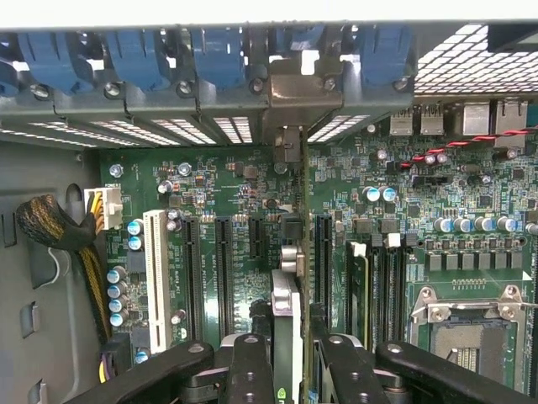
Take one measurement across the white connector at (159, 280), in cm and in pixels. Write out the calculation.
Real size ≈ 1.3 cm
Endpoints: (146, 282), (168, 280)
Size in pixels = sqrt((168 - 146)^2 + (282 - 280)^2) = 22 px
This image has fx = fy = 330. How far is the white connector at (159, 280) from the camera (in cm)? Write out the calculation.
Depth = focal length * real size / size in pixels = 330 * 1.3 / 22 = 19.5 cm
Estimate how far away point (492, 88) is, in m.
0.16
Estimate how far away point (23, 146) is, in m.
0.15
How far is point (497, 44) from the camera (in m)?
0.08
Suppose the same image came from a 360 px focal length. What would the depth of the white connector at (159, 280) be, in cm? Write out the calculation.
Depth = focal length * real size / size in pixels = 360 * 1.3 / 22 = 21.3 cm
